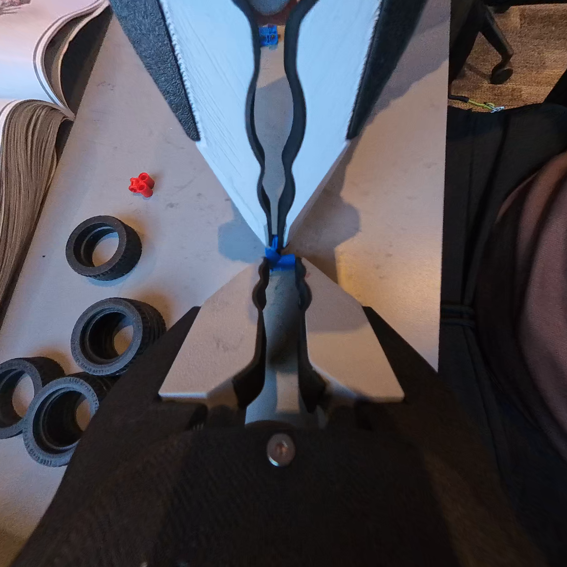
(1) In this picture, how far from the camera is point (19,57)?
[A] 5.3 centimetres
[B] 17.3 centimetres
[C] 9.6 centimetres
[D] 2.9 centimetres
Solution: B
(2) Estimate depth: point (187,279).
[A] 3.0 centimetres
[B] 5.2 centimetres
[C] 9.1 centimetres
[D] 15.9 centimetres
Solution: D
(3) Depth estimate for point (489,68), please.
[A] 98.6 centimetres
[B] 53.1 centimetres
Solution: A
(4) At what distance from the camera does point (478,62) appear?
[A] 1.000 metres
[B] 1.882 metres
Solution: A
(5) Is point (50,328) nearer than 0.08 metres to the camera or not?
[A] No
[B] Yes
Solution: A
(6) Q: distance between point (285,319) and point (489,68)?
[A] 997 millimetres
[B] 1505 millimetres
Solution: B
